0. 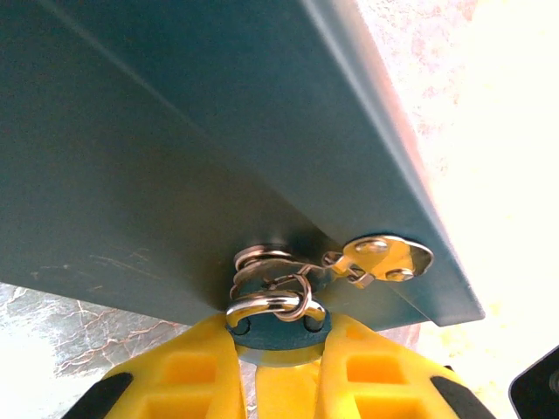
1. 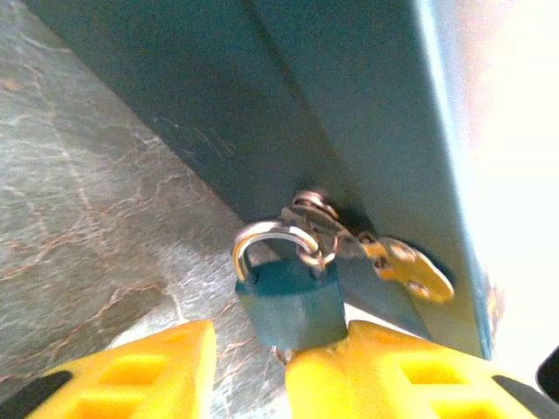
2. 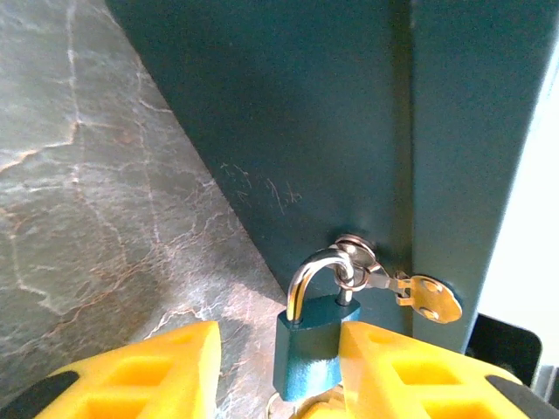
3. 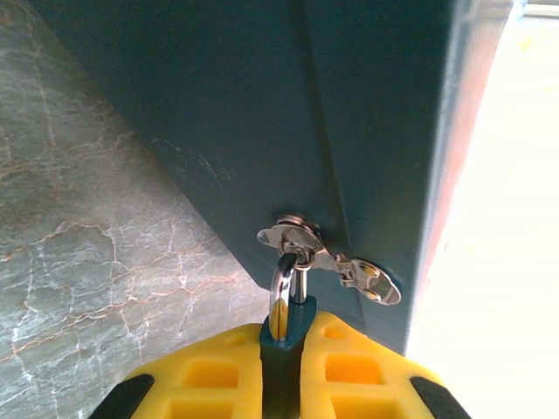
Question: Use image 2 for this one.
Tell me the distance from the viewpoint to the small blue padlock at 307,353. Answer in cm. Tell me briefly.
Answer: 8.7cm, roughly.

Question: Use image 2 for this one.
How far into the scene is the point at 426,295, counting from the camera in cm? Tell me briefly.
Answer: It's 7.4cm away.

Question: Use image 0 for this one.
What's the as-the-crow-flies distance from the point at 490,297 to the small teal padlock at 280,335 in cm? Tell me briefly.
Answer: Just about 58.1cm.

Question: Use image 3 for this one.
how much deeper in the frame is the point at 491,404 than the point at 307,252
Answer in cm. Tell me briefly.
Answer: Roughly 44.6cm.

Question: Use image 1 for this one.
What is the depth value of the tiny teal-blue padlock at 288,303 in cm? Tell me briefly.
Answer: Around 7.4cm.

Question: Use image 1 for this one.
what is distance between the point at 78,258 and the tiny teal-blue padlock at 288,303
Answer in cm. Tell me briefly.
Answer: It comes to 5.1cm.

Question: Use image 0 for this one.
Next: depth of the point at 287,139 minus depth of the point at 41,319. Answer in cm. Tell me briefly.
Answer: I'd say -8.2cm.

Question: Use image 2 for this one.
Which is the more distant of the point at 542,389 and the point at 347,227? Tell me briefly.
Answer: The point at 542,389 is deeper.

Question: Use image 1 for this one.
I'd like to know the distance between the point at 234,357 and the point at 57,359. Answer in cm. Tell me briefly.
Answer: About 6.3cm, straight-line.

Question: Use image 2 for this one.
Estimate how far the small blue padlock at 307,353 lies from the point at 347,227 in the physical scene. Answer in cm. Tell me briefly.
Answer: 3.5cm or so.

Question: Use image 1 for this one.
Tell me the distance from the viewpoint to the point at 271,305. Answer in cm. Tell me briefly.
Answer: About 7.6cm.

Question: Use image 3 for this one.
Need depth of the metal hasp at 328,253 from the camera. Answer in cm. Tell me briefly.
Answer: Close to 7.7cm.

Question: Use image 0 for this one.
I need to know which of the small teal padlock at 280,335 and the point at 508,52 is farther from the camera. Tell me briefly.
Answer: The point at 508,52 is the farther one.

